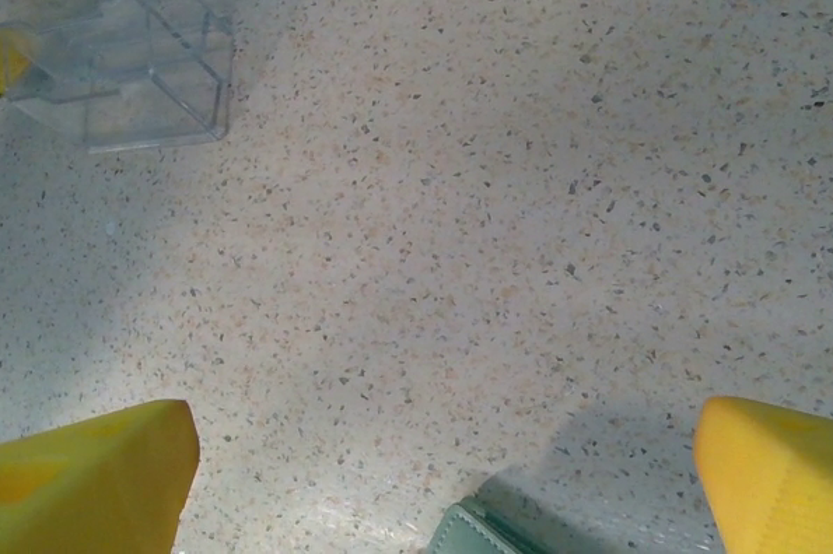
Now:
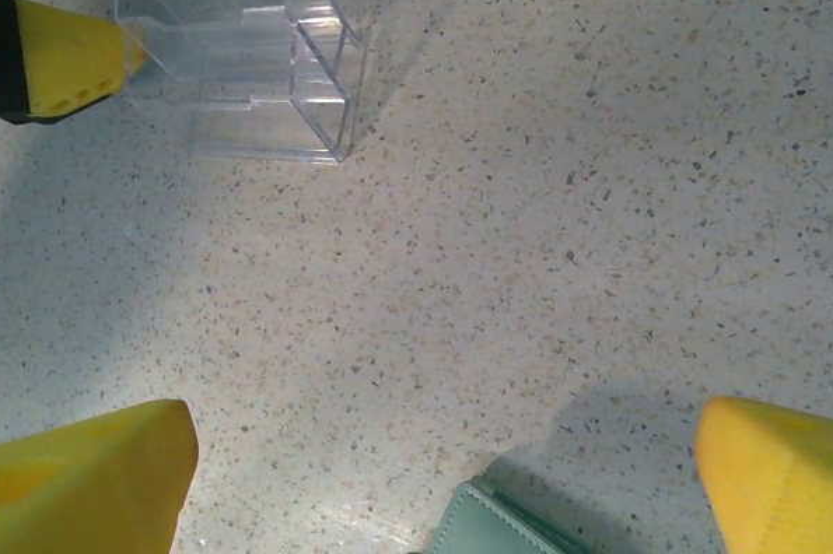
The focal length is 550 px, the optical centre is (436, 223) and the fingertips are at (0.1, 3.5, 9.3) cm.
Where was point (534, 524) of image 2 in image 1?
[527, 550]
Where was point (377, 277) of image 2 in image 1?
[368, 285]
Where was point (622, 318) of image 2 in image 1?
[624, 336]
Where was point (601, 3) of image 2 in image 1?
[609, 3]
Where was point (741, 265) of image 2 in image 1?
[750, 284]
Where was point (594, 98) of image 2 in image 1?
[599, 104]
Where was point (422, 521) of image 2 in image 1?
[410, 541]
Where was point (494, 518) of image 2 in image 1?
[485, 543]
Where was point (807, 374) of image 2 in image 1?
[817, 402]
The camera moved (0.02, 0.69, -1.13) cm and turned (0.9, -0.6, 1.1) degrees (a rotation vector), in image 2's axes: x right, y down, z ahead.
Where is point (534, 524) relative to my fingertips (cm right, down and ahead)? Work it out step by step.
Same point in image 1: (527, 550)
Lens distortion: small
Without the rotation = (527, 550) rotated by (-0.9, 0.6, -1.1) degrees = (540, 561)
Parallax in y = 561 - 524 = 37 px
Pixels from centre = 561 - 223 = 338 px
Depth = (focal length * move down - pixels from centre * move ahead) / parallax = (550 * 0.69 - 338 * (-1.13)) / 37 = (379.5 - (-381.94)) / 37 = 761.44 / 37 = 20.6 cm
Right of the camera = (x - centre x) * depth / focal length = (534 - 436) * 20.6 / 550 = 3.7 cm
Down from the camera = (y - centre y) * depth / focal length = (524 - 223) * 20.6 / 550 = 11.3 cm
From the fingertips = (right, down, depth) - fingertips = (3.7, 11.3, 20.6) - (0.1, 3.5, 9.3) = (3.6, 7.8, 11.3) cm
Between the fingers? no
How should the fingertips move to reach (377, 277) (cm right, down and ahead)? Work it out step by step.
Same point in image 1: (368, 285)
Lens distortion: small
Without the rotation = (368, 285) rotated by (-0.9, 0.6, -1.1) degrees = (375, 295)
Parallax in y = 295 - 277 = 18 px
Pixels from centre = 295 - 223 = 72 px
Depth = (focal length * move down - pixels from centre * move ahead) / parallax = (550 * 0.69 - 72 * (-1.13)) / 18 = (379.5 - (-81.36)) / 18 = 460.86 / 18 = 25.6 cm
Right of the camera = (x - centre x) * depth / focal length = (377 - 436) * 25.6 / 550 = -2.7 cm
Down from the camera = (y - centre y) * depth / focal length = (277 - 223) * 25.6 / 550 = 2.5 cm
From the fingertips = (right, down, depth) - fingertips = (-2.7, 2.5, 25.6) - (0.1, 3.5, 9.3) = (-2.8, -1.0, 16.3) cm
Between the fingers? no
